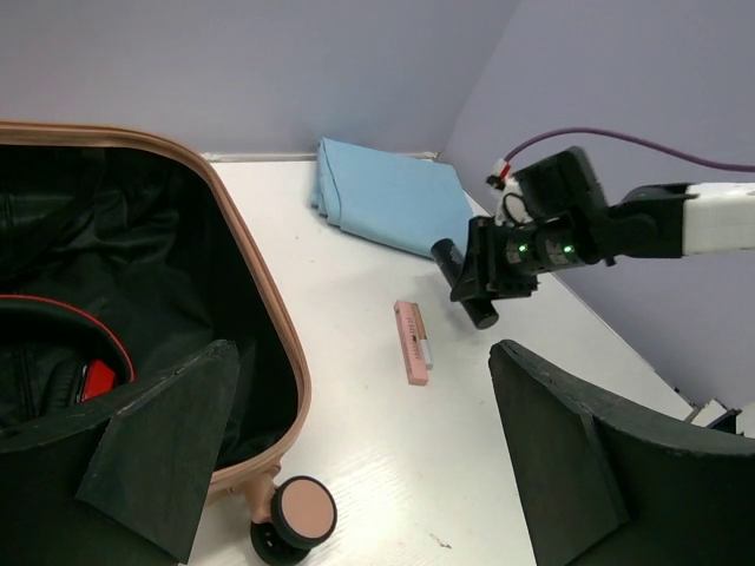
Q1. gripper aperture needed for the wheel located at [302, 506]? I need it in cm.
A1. 5.2 centimeters wide.

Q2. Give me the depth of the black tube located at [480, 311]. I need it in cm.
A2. Close to 57.9 centimeters.

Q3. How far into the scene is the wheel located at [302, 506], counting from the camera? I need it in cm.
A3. That's 35.8 centimeters.

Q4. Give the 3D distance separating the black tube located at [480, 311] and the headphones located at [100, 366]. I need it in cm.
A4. ~41.3 centimeters

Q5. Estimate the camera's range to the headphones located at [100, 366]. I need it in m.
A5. Close to 0.398 meters.

